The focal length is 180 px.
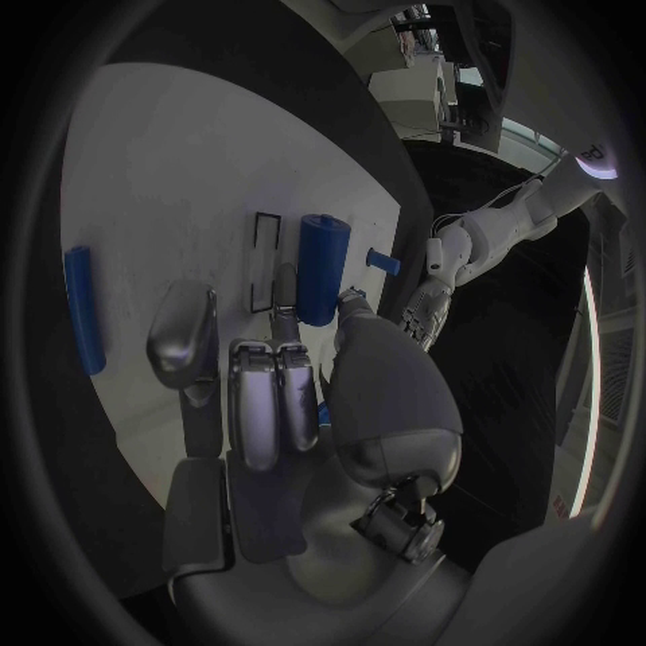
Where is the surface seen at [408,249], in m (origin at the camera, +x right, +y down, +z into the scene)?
(0.214, -0.139, 0.390)

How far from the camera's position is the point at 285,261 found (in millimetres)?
138

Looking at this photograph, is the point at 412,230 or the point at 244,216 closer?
the point at 244,216

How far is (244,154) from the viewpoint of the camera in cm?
9.2

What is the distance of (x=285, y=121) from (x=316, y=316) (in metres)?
0.124

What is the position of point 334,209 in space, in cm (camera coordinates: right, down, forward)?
(1.6, -9.0, 16.8)

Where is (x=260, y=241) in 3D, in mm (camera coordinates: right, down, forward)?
(-39, -44, 114)

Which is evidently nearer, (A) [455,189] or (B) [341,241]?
(B) [341,241]

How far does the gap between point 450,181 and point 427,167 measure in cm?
17.9

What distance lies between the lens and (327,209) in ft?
0.528

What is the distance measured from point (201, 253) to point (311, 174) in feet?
0.335

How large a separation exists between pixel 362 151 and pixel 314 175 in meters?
0.085

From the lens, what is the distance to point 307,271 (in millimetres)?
129

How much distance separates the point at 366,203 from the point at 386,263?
0.215 ft

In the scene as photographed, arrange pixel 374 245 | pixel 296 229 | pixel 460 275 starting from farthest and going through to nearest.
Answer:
pixel 460 275
pixel 374 245
pixel 296 229

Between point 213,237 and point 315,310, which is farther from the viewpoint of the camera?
point 315,310

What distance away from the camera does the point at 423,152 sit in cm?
93.2

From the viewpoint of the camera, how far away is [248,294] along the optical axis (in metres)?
0.130

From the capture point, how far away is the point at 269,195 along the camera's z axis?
116 mm

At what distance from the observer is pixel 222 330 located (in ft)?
0.401

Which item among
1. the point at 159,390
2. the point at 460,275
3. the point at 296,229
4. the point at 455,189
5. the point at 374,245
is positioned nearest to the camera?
the point at 159,390

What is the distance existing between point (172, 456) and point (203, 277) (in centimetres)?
12.6

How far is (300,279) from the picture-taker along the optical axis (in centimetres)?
13.4
